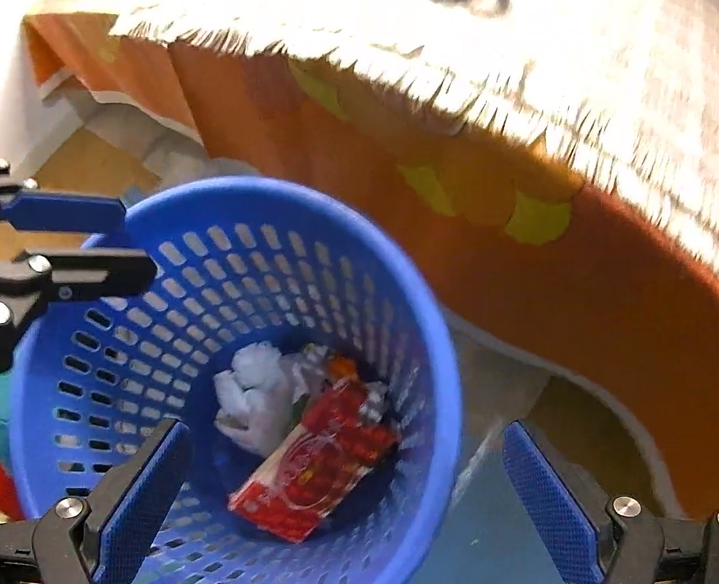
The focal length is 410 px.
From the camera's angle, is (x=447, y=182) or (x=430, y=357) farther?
(x=447, y=182)

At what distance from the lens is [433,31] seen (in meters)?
0.178

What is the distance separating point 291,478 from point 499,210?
25.4cm

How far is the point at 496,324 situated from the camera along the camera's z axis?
0.939ft

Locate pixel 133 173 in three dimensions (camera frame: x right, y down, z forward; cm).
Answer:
(-37.7, -20.3, 59.3)

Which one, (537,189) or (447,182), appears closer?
(537,189)

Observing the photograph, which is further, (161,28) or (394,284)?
(161,28)

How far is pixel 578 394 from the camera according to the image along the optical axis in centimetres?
39.4

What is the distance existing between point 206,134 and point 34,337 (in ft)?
0.788

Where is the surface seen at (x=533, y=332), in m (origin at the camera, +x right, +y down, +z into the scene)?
(0.119, 0.027, 0.261)

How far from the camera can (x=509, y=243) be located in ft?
0.670

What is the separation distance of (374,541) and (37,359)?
231mm

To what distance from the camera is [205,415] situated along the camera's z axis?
374 millimetres

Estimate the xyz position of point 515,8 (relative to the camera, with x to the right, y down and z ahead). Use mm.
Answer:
(92, -166, 184)

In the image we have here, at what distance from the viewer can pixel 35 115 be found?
1.918 feet

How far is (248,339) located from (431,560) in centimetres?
28.6

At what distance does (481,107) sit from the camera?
156mm

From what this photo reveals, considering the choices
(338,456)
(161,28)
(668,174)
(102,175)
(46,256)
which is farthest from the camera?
(102,175)

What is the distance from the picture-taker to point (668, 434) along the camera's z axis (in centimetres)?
21.7

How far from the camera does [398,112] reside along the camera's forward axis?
0.179 metres

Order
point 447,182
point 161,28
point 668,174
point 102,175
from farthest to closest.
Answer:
point 102,175 → point 161,28 → point 447,182 → point 668,174

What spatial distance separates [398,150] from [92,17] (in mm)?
380

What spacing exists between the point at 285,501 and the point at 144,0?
445 mm
